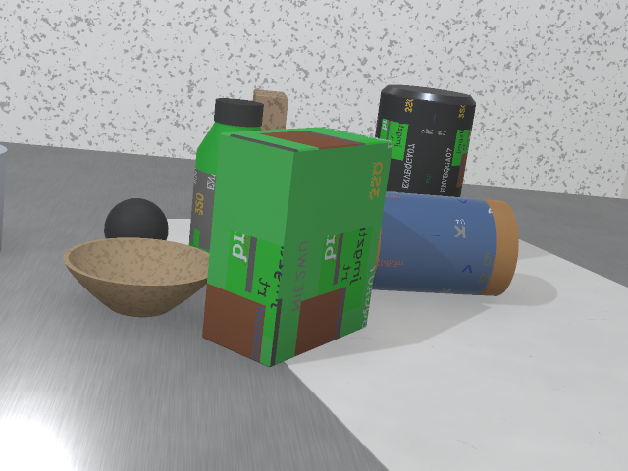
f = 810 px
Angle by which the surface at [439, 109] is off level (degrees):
90
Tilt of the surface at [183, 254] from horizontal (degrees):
56
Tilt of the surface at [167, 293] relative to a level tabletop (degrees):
53
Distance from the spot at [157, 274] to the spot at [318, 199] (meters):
0.130
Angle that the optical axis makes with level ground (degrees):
15
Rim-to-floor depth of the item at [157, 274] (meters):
0.022
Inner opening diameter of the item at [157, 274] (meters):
0.077
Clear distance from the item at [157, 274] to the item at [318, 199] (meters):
0.012
